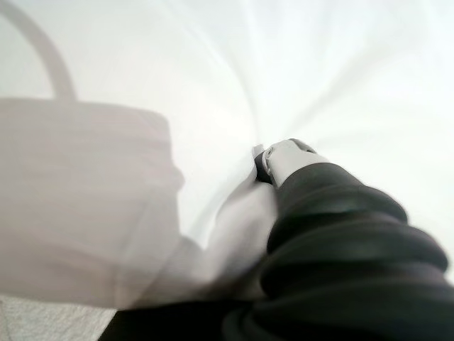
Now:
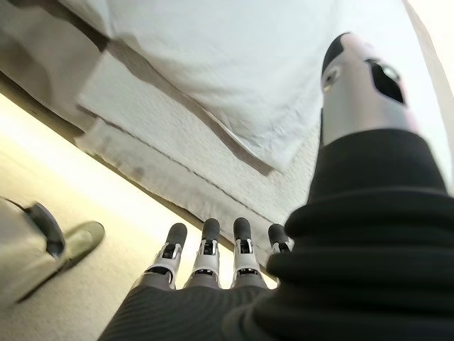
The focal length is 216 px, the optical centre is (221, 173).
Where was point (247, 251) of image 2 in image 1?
moved
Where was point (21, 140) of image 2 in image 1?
out of view
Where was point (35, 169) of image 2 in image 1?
out of view
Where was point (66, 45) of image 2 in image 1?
out of view
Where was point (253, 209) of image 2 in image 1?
out of view
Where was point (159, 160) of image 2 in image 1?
out of view
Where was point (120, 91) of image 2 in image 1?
out of view
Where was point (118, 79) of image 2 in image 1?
out of view
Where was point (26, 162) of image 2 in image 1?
out of view
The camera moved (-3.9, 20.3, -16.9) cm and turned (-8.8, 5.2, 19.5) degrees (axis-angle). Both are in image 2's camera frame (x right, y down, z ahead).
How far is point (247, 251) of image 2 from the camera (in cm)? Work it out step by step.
In image 1: it moved, so can't triangulate
Depth ≈ 12.4 cm
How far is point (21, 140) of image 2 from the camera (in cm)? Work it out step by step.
In image 1: out of view, so can't triangulate
Depth ≈ 45.5 cm
